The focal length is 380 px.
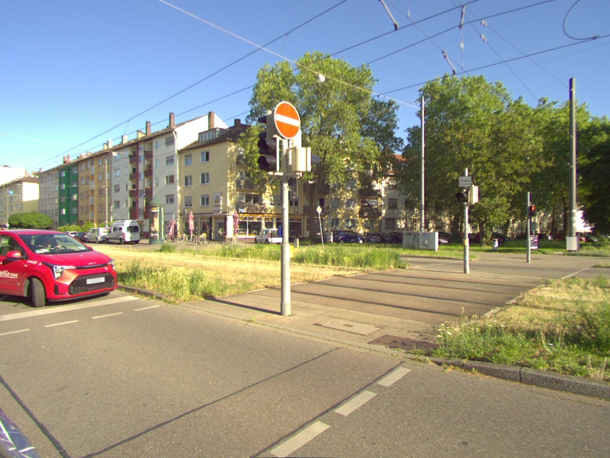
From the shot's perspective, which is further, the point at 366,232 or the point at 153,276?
the point at 366,232

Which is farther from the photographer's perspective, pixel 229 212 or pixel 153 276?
pixel 229 212

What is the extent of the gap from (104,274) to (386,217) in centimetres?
5537

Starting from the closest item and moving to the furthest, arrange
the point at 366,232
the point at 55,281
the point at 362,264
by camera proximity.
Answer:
the point at 55,281 → the point at 362,264 → the point at 366,232

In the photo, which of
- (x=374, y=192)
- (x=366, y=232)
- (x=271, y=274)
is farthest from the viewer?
(x=366, y=232)

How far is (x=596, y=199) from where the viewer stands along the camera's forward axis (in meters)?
41.1

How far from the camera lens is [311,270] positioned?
13.1m

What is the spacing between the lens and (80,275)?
24.1ft

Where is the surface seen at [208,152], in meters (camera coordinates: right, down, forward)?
(-12.73, -9.77, 49.72)

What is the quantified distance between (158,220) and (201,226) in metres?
10.5

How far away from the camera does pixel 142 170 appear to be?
6092 centimetres

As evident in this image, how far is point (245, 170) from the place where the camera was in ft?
159

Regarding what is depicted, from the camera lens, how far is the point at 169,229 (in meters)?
50.6

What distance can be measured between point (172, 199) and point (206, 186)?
25.7ft

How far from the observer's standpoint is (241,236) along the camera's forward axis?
1997 inches

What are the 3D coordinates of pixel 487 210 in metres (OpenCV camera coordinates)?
(13.39, -1.31, 28.24)

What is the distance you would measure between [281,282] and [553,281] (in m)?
7.28

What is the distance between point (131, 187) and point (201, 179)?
66.5ft

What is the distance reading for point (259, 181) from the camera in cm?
4446

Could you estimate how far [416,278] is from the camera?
436 inches

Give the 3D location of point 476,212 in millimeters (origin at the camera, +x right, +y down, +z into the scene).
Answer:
(13152, -1250, 29448)

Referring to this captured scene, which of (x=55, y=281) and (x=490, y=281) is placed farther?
(x=490, y=281)

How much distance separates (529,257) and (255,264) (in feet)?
55.8
